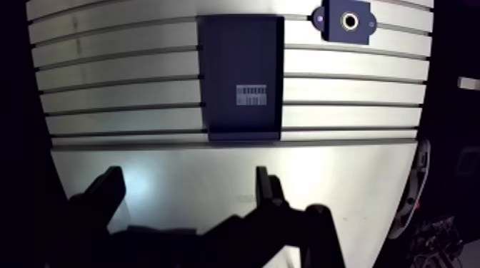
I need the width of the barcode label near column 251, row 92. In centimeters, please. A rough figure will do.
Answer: About 3 cm
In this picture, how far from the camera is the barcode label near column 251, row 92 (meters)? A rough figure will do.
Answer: About 0.46 m
